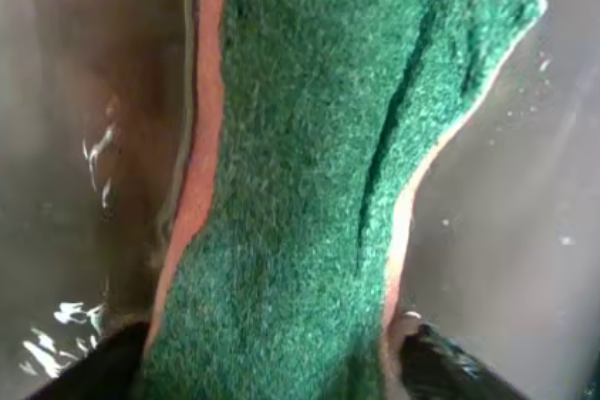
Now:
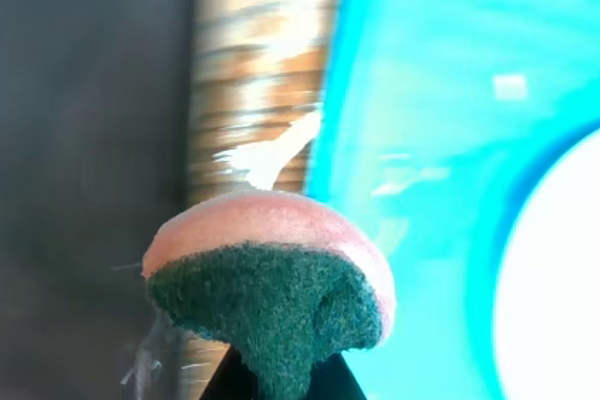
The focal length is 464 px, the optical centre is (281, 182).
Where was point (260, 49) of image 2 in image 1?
out of view
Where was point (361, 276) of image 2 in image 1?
moved
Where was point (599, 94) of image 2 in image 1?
out of view
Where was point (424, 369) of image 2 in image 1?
out of view
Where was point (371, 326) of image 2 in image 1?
moved
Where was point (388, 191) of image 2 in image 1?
out of view
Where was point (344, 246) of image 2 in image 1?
moved
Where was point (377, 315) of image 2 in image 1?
moved
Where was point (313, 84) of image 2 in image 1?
out of view
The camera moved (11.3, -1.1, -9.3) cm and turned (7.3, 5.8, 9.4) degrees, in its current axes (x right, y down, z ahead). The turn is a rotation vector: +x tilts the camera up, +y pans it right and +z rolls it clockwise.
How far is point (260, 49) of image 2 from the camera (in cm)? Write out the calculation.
Same point in image 1: out of view, so can't triangulate
Depth by eye ≈ 20.1 cm
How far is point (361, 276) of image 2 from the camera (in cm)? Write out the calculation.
Same point in image 1: it moved, so can't triangulate
Depth by eye ≈ 7.9 cm
